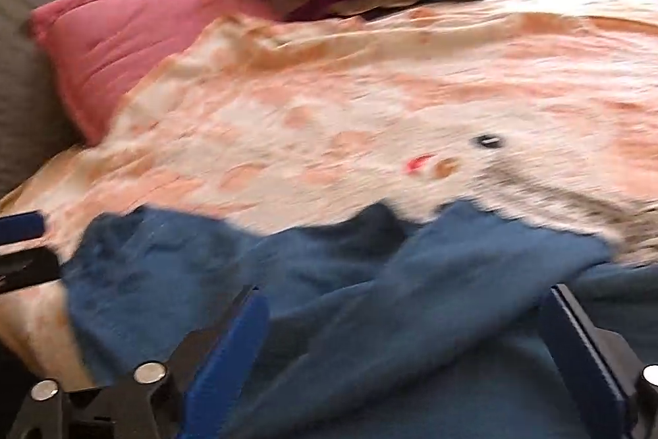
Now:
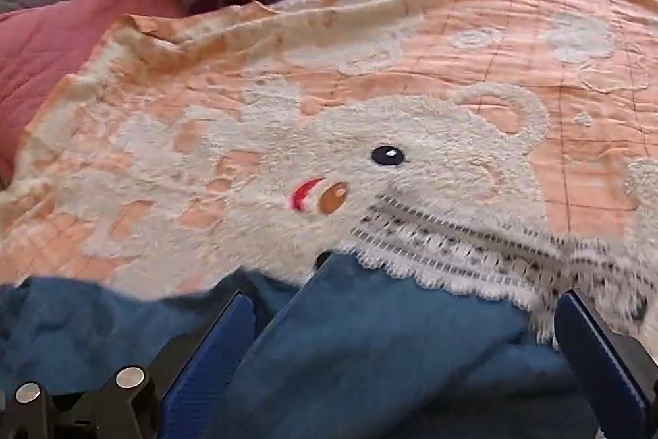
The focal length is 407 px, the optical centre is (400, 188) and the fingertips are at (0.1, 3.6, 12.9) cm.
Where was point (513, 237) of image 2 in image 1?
[598, 198]
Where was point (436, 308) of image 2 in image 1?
[542, 238]
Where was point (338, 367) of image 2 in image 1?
[473, 271]
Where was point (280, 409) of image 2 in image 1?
[419, 305]
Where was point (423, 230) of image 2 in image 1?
[527, 189]
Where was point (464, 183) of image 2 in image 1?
[551, 165]
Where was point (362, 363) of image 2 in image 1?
[494, 268]
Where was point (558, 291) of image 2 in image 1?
[634, 232]
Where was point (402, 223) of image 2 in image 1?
[510, 183]
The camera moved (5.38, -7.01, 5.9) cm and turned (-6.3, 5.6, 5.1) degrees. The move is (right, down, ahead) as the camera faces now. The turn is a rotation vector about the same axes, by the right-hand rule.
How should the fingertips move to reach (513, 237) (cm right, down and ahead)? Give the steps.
Match in image 1: (598, 198)
Lens distortion: significant, but it mostly cancels in the depth
Corrected for the turn = (598, 198) rotated by (6.3, -5.6, -5.1) degrees = (550, 138)
Parallax in y = 138 - 237 = -99 px
Pixels from centre = 138 - 188 = -50 px
Depth = (focal length * move down - pixels from centre * move ahead) / parallax = (407 * (-7.01) - (-50) * 5.9) / (-99) = (-2853.07 - (-295)) / (-99) = -2558.07 / (-99) = 25.8 cm
Right of the camera ≈ 7.4 cm
Down from the camera ≈ 3.2 cm
From the fingertips = (right, down, depth) - fingertips = (7.4, 3.2, 25.8) - (0.1, 3.6, 12.9) = (7.3, -0.4, 12.9) cm
Between the fingers? no
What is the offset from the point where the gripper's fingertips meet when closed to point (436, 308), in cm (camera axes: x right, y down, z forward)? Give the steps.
Match in image 1: (542, 238)
Lens distortion: small
Corrected for the turn = (542, 238) rotated by (6.3, -5.6, -5.1) degrees = (500, 182)
Parallax in y = 182 - 308 = -126 px
Pixels from centre = 182 - 188 = -6 px
Depth = (focal length * move down - pixels from centre * move ahead) / parallax = (407 * (-7.01) - (-6) * 5.9) / (-126) = (-2853.07 - (-35.4)) / (-126) = -2817.67 / (-126) = 22.4 cm
Right of the camera ≈ 2.0 cm
Down from the camera ≈ 6.8 cm
From the fingertips = (right, down, depth) - fingertips = (2.0, 6.8, 22.4) - (0.1, 3.6, 12.9) = (1.9, 3.2, 9.5) cm
Between the fingers? no
